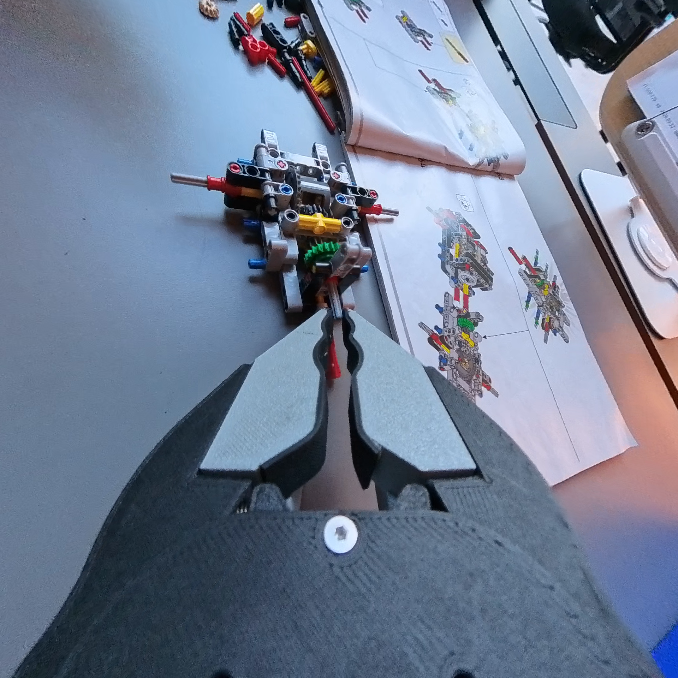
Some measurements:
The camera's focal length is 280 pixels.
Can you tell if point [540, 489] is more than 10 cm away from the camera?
No.

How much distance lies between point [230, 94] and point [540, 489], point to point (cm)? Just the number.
25.5

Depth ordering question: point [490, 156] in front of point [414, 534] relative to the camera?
No.

